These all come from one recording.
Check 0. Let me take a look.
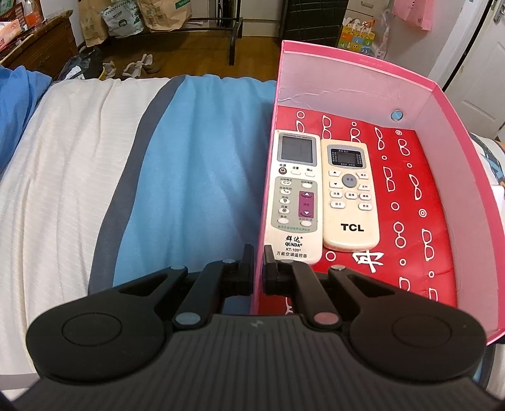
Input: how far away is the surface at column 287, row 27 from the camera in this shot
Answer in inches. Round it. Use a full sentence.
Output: The distance from the camera to the surface at column 287, row 27 is 41 inches.
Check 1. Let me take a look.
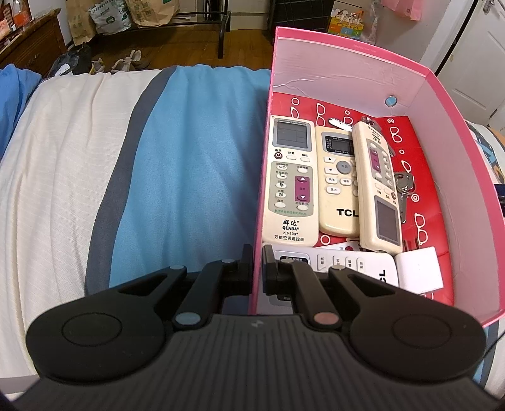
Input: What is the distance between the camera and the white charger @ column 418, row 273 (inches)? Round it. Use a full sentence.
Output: The camera is separated from the white charger @ column 418, row 273 by 6 inches.
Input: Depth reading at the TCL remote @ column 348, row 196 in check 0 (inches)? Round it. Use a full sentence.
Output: The camera sees the TCL remote @ column 348, row 196 in check 0 at a depth of 9 inches.
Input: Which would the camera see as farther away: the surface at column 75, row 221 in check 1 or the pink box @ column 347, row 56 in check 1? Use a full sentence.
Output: Out of the surface at column 75, row 221 in check 1 and the pink box @ column 347, row 56 in check 1, the one further from the camera is the pink box @ column 347, row 56 in check 1.
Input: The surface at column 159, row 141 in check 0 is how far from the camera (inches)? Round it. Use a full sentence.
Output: Looking through the camera, the surface at column 159, row 141 in check 0 is about 10 inches away.
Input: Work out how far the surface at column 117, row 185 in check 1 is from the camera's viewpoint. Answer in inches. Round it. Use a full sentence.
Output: The image puts the surface at column 117, row 185 in check 1 at a depth of 9 inches.
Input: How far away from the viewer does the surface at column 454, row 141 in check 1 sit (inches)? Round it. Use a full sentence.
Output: The estimated depth of the surface at column 454, row 141 in check 1 from the camera is 7 inches.
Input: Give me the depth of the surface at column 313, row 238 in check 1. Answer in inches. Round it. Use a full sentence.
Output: From where the picture was taken, the surface at column 313, row 238 in check 1 is about 8 inches away.
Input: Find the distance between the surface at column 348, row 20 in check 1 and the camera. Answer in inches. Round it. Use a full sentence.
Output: The surface at column 348, row 20 in check 1 is at a depth of 44 inches.
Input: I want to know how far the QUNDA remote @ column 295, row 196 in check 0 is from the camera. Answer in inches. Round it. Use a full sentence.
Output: The QUNDA remote @ column 295, row 196 in check 0 lies at roughly 9 inches from the camera.
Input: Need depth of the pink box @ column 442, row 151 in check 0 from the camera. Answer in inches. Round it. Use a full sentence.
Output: The camera sees the pink box @ column 442, row 151 in check 0 at a depth of 9 inches.
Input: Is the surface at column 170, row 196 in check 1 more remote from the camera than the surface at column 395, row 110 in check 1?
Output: No.
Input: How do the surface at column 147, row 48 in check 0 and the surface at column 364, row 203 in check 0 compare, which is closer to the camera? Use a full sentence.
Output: Out of the surface at column 147, row 48 in check 0 and the surface at column 364, row 203 in check 0, closest to the camera is the surface at column 364, row 203 in check 0.
